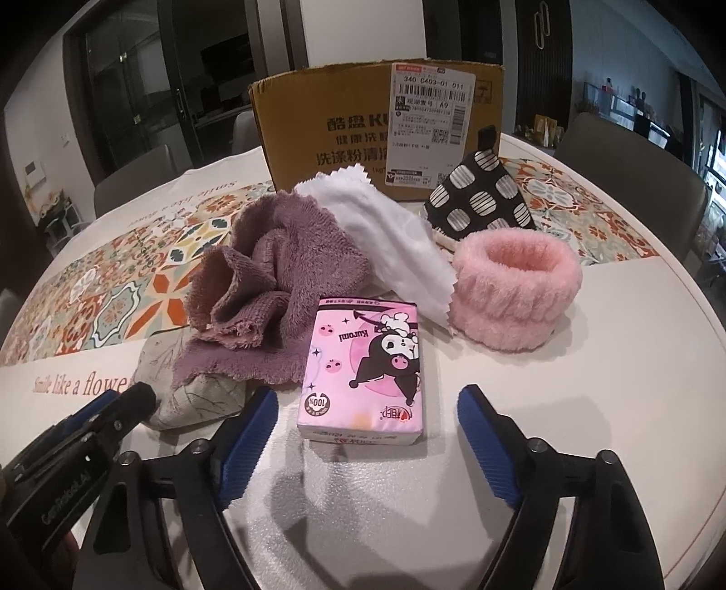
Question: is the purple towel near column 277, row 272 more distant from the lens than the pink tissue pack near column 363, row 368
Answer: Yes.

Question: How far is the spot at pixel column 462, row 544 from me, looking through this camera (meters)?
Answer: Around 0.084 meters.

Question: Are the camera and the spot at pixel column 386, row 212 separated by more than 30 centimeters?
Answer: No.

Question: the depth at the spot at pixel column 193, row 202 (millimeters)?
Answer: Around 371 millimeters.

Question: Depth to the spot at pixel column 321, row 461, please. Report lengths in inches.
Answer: Around 4.6 inches.

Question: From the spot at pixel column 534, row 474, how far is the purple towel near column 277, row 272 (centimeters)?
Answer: Around 16.9 centimeters.

